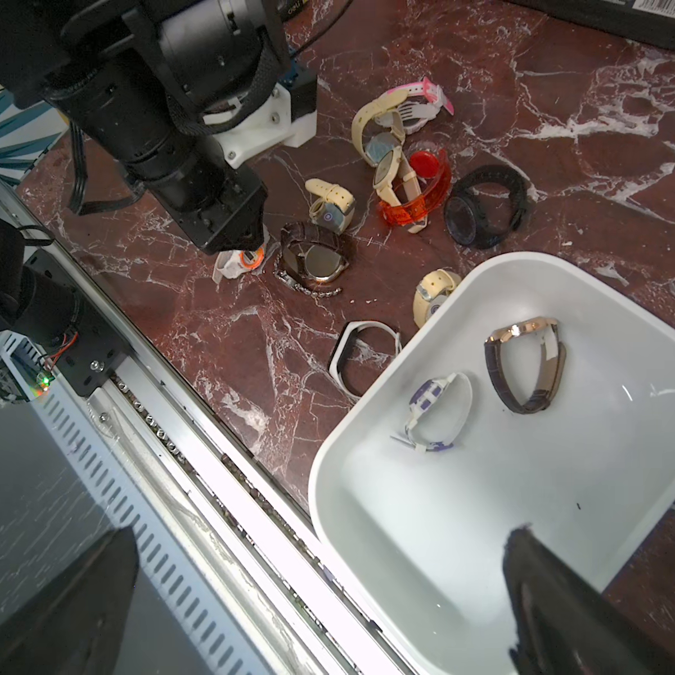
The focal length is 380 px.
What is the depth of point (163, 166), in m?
0.234
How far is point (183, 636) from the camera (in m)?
0.313
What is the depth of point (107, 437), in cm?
38.1
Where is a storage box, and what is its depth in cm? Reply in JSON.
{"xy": [455, 556], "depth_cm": 28.3}
